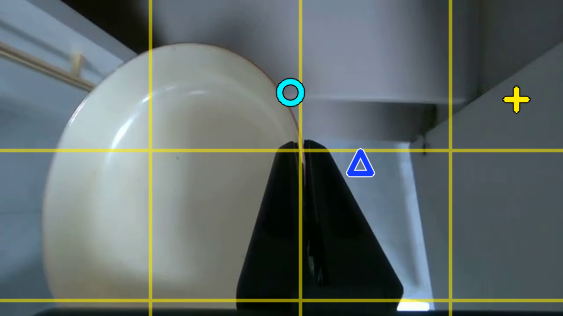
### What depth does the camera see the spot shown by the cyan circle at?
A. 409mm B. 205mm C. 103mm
A.

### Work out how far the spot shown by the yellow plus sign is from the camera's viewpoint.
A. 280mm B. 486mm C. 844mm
A.

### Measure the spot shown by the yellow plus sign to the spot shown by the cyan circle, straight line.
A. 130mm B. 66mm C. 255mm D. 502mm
C.

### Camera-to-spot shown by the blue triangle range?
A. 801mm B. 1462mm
A.

